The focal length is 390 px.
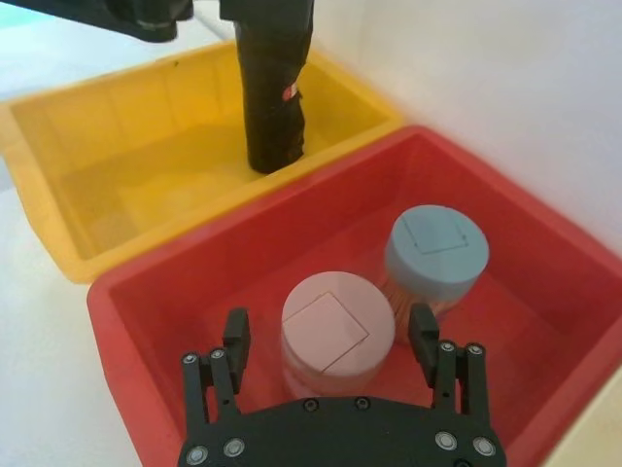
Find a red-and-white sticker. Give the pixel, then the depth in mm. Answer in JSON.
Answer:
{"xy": [289, 93], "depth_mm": 286}

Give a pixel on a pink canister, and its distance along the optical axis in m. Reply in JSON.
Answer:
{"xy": [338, 325], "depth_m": 0.165}

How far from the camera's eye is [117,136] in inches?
12.98

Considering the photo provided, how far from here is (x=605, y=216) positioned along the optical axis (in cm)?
22.6

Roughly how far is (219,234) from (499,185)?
0.18 meters

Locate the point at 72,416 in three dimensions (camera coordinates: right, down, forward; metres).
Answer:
(-0.135, 0.104, 0.214)

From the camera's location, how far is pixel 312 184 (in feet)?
0.78

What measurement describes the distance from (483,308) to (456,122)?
135 mm

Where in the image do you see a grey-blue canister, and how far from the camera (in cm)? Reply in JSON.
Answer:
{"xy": [435, 247], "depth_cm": 19.4}

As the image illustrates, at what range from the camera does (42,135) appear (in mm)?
291

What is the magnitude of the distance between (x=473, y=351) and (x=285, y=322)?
0.08 meters

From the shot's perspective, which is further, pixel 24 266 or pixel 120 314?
pixel 24 266

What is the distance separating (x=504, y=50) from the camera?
0.23 m

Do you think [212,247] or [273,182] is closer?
[212,247]

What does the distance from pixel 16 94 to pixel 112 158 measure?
6.33 inches

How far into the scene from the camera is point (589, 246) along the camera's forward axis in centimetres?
21.9

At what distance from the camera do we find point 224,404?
12.6 centimetres

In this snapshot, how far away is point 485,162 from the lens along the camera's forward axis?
10.27 inches

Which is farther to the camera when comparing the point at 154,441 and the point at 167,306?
the point at 167,306

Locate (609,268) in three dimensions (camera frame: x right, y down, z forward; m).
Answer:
(0.166, 0.020, 0.210)
